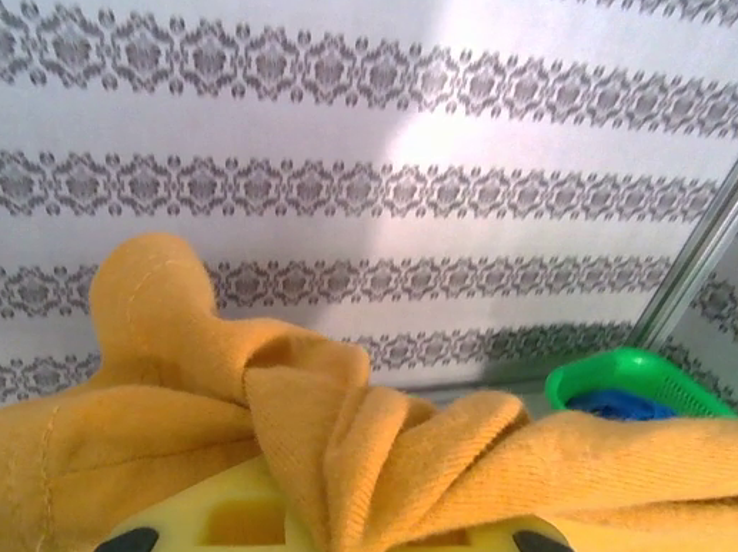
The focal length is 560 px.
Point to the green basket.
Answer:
[633,382]

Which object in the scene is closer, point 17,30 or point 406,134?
point 17,30

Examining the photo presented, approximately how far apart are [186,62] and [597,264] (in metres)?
0.659

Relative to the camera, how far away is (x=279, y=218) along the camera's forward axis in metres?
0.646

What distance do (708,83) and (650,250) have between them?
10.26 inches

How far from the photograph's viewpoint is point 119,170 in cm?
54.8

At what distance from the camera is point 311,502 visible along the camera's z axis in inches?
2.78

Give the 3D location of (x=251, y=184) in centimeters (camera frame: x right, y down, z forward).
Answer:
(-12.9, -10.0, 60.8)

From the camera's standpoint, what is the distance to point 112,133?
1.717ft

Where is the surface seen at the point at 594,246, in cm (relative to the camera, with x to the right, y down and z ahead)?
(33.1, -4.5, 84.8)

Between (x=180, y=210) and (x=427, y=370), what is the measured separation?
47.3 centimetres

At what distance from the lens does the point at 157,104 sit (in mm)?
523

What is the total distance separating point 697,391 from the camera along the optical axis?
87.6cm

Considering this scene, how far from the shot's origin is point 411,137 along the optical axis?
64.0cm

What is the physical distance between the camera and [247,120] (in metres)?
0.563

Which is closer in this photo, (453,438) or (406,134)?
(453,438)

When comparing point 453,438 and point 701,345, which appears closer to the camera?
point 453,438

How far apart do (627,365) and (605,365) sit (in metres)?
0.042

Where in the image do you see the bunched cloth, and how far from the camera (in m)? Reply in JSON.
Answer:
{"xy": [313, 432], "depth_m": 0.081}
